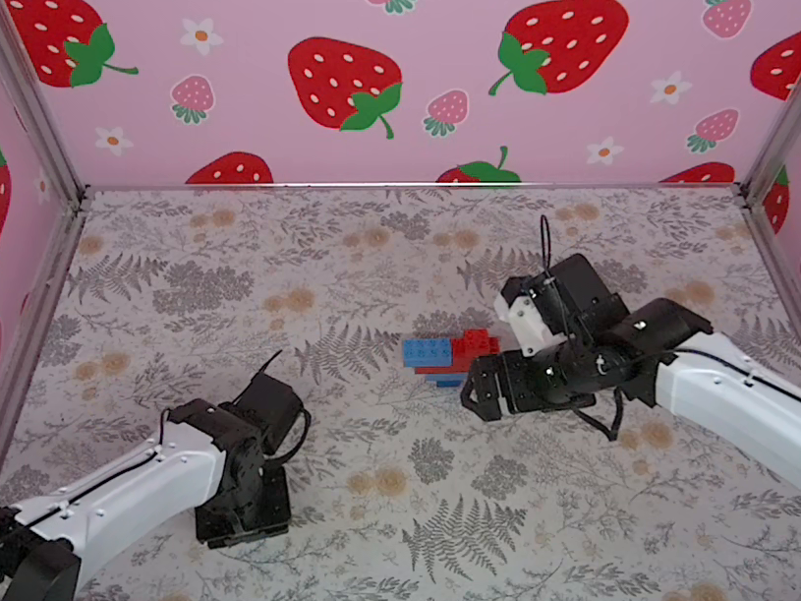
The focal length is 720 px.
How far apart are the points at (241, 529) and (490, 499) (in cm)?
31.6
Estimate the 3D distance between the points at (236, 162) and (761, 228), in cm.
91.3
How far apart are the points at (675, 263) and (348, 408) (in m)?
0.574
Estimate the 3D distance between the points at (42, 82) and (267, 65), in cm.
34.8
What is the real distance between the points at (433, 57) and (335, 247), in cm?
33.1
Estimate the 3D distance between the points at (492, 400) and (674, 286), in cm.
50.1
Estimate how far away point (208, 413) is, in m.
0.655
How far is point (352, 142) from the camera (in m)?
1.186
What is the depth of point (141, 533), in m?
0.543
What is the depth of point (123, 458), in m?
0.555
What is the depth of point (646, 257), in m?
1.147
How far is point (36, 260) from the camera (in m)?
1.184
